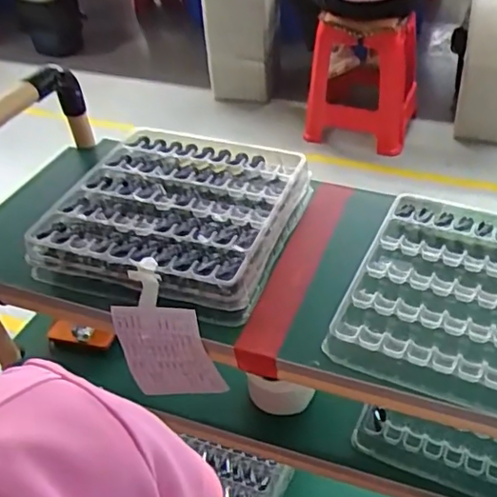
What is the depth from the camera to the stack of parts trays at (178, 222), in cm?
68.3
